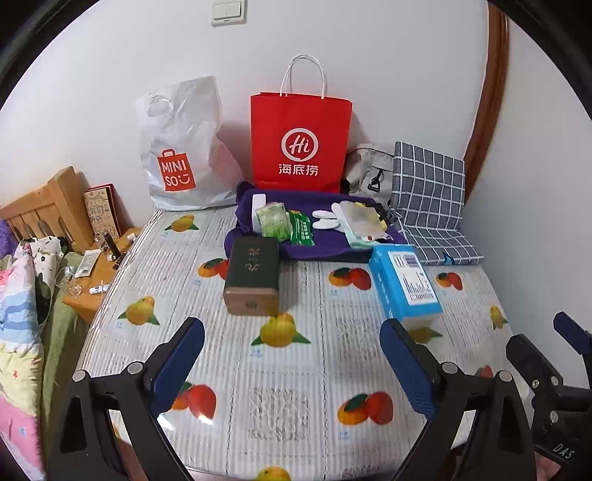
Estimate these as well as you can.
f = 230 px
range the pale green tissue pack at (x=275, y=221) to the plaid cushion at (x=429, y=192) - 409 mm
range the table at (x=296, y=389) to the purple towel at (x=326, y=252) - 240 mm
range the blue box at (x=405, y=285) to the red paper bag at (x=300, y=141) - 382 mm
